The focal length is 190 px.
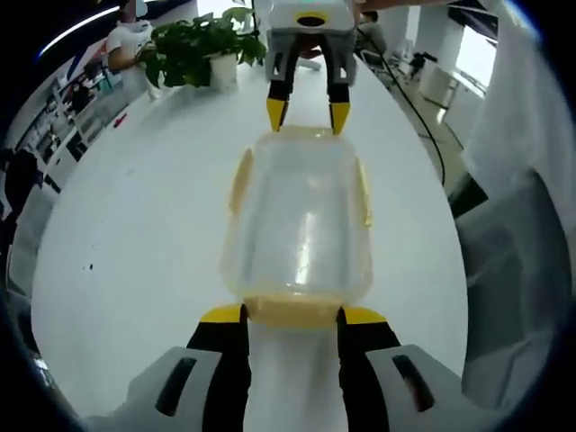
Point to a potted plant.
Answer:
(202,49)

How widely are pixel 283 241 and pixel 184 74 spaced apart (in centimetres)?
54.7

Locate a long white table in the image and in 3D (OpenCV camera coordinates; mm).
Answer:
[135,235], at (-236, 28, 213)

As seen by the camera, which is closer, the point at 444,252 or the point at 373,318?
the point at 373,318

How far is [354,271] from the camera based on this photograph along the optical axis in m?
0.191

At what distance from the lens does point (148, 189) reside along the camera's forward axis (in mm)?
258

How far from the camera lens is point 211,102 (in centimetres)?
40.8

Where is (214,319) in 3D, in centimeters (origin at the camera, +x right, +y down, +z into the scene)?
(-4.1, 5.3, 8.3)

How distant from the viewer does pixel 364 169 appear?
26.7 cm

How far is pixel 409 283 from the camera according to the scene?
180mm

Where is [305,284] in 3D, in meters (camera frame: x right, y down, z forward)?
(0.012, 0.065, 0.176)

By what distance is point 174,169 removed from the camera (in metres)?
0.277

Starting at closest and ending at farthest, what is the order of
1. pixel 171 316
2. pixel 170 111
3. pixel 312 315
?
pixel 312 315 → pixel 171 316 → pixel 170 111

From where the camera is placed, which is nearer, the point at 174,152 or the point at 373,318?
the point at 373,318

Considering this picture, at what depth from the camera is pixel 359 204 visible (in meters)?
0.230

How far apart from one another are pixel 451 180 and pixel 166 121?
7.213 feet

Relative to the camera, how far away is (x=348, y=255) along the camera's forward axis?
0.655ft

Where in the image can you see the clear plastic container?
(301, 225)

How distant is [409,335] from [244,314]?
0.179m

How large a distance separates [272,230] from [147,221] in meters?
0.195
